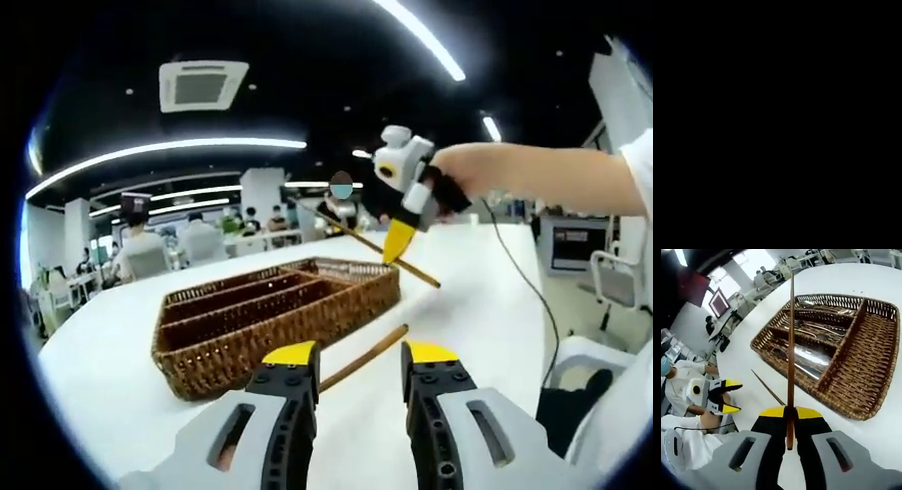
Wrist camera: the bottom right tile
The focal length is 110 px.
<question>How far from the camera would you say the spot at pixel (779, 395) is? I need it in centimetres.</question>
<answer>Maybe 23.2 centimetres.</answer>
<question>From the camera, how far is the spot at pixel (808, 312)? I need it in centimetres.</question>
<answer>Close to 24.3 centimetres.</answer>
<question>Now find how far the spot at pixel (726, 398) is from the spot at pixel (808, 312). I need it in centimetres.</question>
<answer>Estimated: 33.7 centimetres.</answer>
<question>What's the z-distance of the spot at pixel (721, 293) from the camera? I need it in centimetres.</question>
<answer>Roughly 56.7 centimetres.</answer>
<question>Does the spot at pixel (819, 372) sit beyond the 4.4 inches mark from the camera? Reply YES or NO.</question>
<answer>YES</answer>
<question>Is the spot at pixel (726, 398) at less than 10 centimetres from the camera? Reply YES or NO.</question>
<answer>NO</answer>
